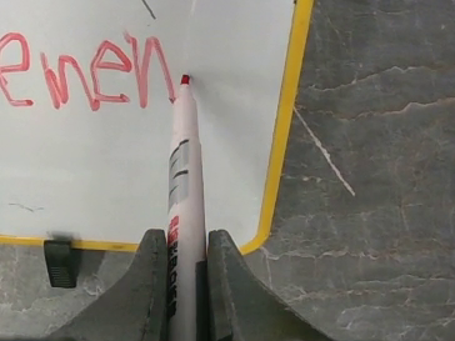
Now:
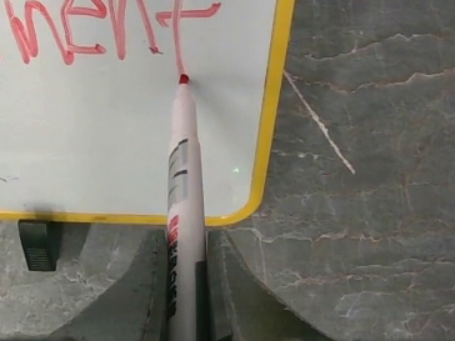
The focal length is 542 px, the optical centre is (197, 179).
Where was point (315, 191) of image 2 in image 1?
[317, 213]
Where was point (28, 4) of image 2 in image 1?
[61, 58]
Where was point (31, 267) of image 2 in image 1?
[54, 284]
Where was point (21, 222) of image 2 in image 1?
[46, 243]
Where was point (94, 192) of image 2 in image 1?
[114, 215]
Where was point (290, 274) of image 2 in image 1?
[295, 289]
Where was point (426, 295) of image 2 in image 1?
[421, 310]
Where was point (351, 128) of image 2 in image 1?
[351, 154]
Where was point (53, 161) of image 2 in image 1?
[78, 188]
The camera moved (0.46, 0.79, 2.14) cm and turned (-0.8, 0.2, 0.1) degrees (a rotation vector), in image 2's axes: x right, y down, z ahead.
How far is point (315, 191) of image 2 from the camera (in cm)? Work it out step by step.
Same point in image 1: (317, 213)
Lens distortion: small
Corrected for the turn = (317, 213) rotated by (0.8, -0.2, -0.1) degrees = (315, 205)
Shift in y = 205 - 191 = 14 px
Pixels from centre = 205 - 179 = 26 px
Depth = (focal length × move down - pixels from centre × move ahead) / shift = (542 × 0.79 - 26 × 2.14) / 14 = (428.18 - 55.64) / 14 = 372.54 / 14 = 26.6 cm
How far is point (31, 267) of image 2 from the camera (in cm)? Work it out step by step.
Same point in image 1: (54, 284)
Lens distortion: small
Corrected for the turn = (54, 284) rotated by (0.8, -0.2, -0.1) degrees = (53, 277)
Shift in x = 53 - 31 = 22 px
Pixels from centre = 53 - 197 = -144 px
Depth = (focal length × move right - pixels from centre × move ahead) / shift = (542 × 0.46 - (-144) × 2.14) / 22 = (249.32 - (-308.16)) / 22 = 557.48 / 22 = 25.3 cm
